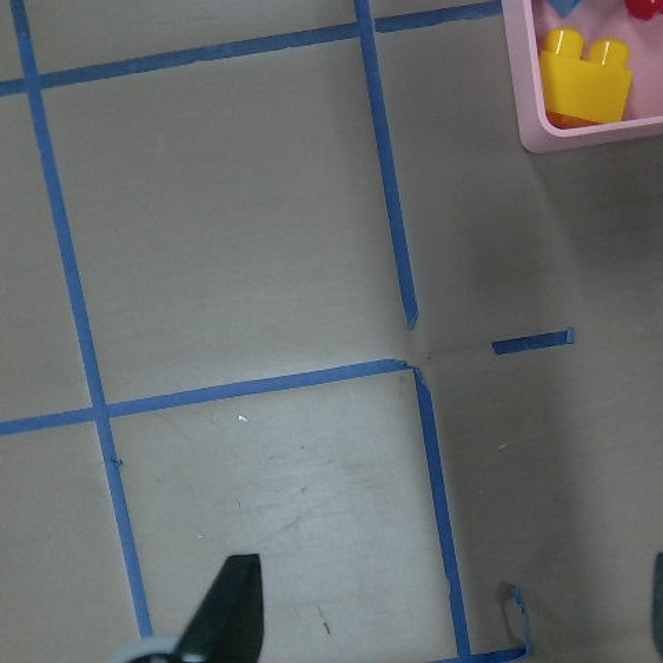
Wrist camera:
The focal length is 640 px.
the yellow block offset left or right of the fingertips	10 cm to the right
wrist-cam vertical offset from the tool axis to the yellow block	19 cm up
